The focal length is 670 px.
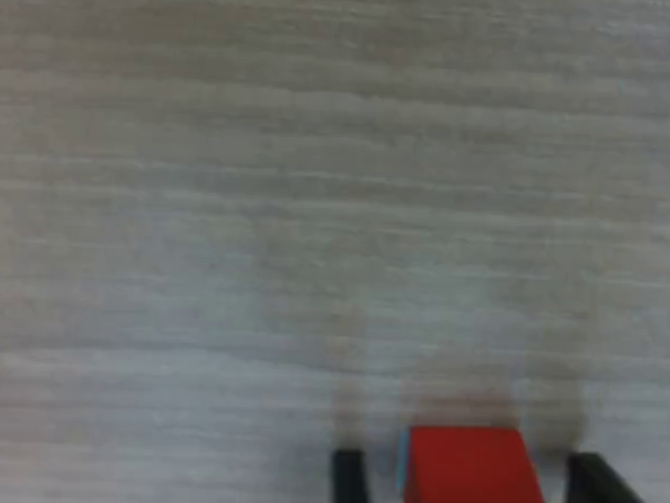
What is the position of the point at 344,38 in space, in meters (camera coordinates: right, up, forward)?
(0.002, 0.037, 0.119)

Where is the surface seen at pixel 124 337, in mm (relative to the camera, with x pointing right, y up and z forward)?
(-46, -19, 149)

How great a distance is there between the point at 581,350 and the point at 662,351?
17mm

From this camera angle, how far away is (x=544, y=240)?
0.447ft

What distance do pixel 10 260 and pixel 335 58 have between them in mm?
79

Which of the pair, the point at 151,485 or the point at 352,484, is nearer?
the point at 352,484

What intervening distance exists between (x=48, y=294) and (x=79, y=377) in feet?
0.07

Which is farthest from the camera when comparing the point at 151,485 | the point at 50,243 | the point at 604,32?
the point at 151,485

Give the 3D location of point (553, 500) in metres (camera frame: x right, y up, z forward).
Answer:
(0.054, -0.062, 0.170)

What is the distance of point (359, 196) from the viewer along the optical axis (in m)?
0.13

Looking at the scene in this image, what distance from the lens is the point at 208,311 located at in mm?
145

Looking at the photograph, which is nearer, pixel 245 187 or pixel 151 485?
pixel 245 187

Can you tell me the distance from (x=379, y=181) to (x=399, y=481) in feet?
0.26

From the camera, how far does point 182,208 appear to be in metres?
0.13

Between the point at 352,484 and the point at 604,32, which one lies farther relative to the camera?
the point at 352,484

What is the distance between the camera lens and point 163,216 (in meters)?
0.14

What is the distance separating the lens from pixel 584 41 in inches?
4.67

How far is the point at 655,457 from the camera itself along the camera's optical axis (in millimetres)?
162

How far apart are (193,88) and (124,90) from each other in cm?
1.3

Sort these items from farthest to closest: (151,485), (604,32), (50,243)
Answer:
(151,485) > (50,243) > (604,32)

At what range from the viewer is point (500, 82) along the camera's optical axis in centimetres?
12.2

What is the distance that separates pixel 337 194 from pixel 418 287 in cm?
2.7

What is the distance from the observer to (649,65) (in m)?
0.12
